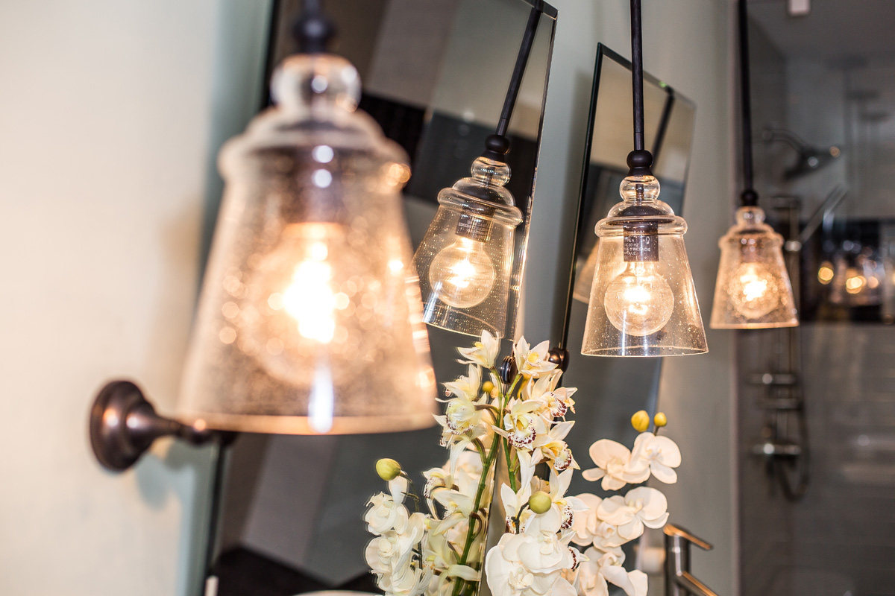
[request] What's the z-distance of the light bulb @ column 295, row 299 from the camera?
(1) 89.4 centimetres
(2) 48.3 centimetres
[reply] 2
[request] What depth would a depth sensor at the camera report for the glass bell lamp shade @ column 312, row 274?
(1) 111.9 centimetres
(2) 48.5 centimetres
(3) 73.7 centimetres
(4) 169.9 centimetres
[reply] 2
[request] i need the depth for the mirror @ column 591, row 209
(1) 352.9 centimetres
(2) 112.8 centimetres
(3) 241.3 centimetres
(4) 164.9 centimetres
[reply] 2
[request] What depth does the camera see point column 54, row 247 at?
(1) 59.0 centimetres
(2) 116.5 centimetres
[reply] 1
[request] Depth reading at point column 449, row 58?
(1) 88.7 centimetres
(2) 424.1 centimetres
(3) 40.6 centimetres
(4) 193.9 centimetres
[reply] 1
